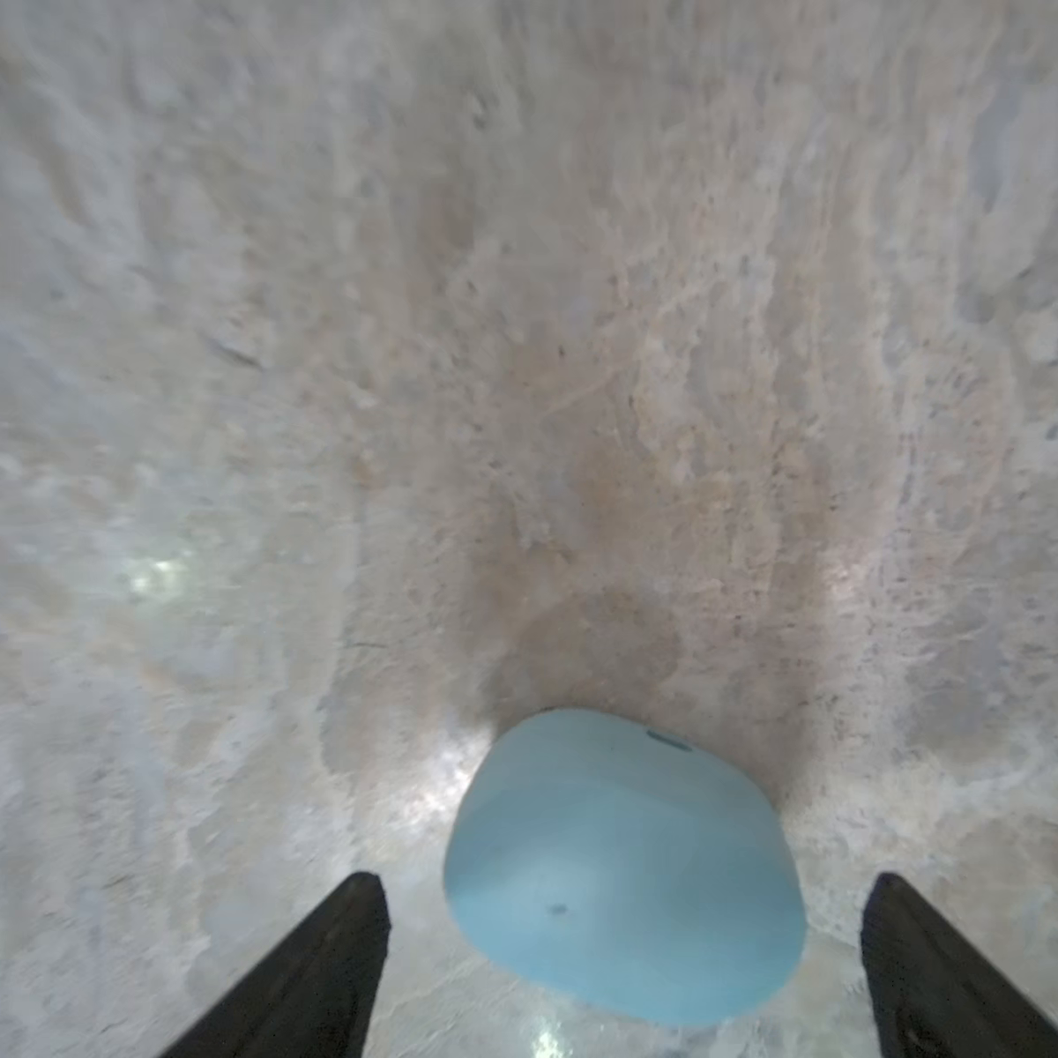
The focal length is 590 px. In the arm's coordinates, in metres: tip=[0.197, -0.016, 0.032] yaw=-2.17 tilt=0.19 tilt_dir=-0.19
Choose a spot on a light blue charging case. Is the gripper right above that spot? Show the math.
Light blue charging case: pixel (622, 883)
Spot straight below the gripper: (605, 910)
Error right in the picture ~ 0.002 m
Error up in the picture ~ 0.005 m
Picture right, in the arm's axes = (cos(yaw), sin(yaw)) = (cos(-2.17), sin(-2.17)) = (-0.564, -0.826)
Picture up, in the arm's axes = (-sin(yaw), cos(yaw)) = (0.826, -0.564)
Move = error right * picture right + error up * picture up = 0.002 * (-0.564, -0.826) + 0.005 * (0.826, -0.564) = (0.003, -0.004) m
New position = tip + move = (0.197, -0.016) + (0.003, -0.004) = (0.200, -0.020) m
Length of the move = sqrt(0.003**2 + (-0.004)**2) = 0.005 m
Lined up (within 0.02 m)? 0.005 < 0.02, so yes
